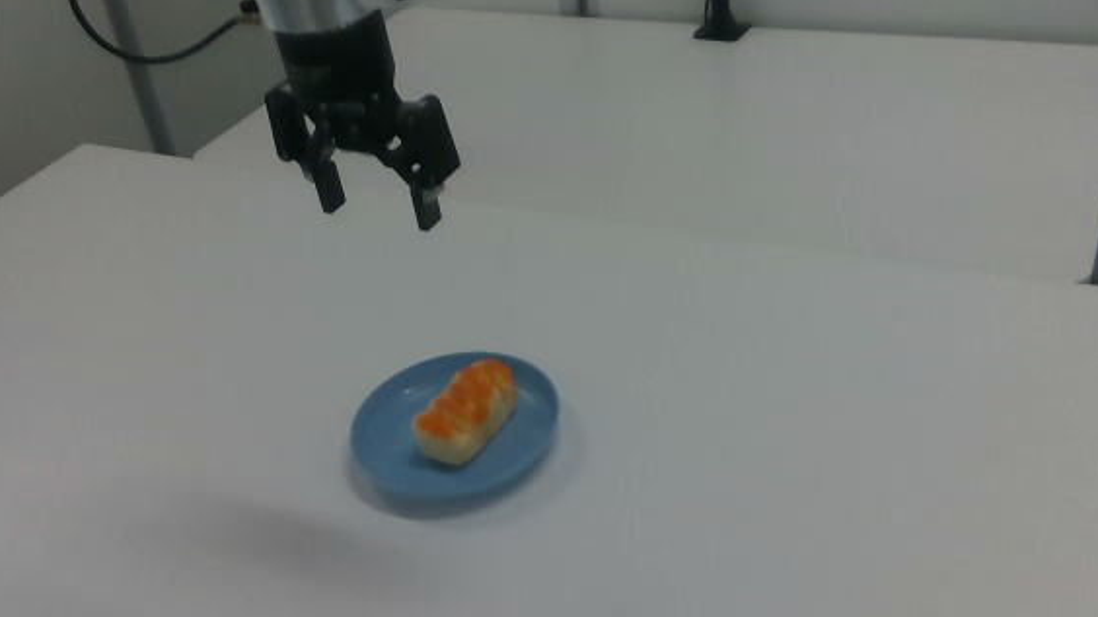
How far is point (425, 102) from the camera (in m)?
0.820
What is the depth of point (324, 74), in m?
0.799
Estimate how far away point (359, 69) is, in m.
0.802
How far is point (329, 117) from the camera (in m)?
0.848
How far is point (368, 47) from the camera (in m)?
0.803
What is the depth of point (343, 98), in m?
0.809
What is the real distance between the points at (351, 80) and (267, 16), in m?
0.068
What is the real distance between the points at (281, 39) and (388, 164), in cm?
11.3
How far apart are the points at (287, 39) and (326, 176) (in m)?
0.134
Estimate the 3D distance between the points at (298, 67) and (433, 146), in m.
0.105
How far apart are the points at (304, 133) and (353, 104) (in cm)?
8.7
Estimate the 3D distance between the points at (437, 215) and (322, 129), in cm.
10.3
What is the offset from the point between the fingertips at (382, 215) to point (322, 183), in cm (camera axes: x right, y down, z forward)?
-4.6, -2.4, -0.1
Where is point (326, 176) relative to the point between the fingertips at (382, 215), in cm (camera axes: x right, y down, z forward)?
-4.3, -3.0, 0.1
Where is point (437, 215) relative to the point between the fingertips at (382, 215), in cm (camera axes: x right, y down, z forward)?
4.5, 0.2, -3.5
